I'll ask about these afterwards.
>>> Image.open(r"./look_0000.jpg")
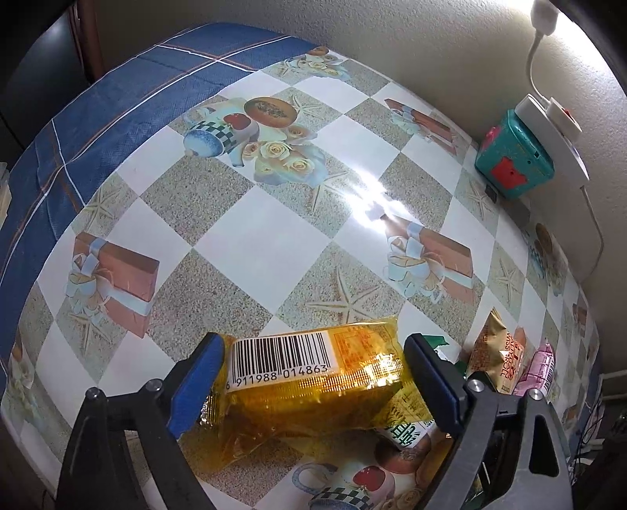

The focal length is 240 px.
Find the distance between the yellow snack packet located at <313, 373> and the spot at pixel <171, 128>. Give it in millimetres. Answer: 219mm
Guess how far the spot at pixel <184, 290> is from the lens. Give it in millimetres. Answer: 131mm
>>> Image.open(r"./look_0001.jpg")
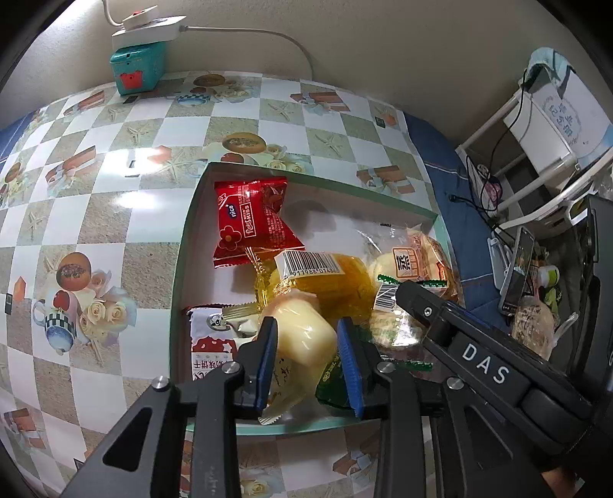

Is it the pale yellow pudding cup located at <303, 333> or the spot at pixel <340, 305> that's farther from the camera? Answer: the spot at pixel <340, 305>
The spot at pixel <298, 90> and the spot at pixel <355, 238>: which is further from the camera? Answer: the spot at pixel <298, 90>
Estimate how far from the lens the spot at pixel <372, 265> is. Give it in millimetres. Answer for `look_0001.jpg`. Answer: 220mm
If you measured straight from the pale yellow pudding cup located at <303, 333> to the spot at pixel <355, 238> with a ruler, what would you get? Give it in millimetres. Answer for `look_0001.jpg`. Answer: 164mm
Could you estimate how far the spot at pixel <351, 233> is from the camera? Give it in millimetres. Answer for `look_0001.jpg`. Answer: 253mm
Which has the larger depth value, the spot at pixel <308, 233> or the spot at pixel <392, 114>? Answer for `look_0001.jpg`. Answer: the spot at pixel <392, 114>
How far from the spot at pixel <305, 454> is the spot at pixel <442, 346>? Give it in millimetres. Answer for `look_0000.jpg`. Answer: 120mm
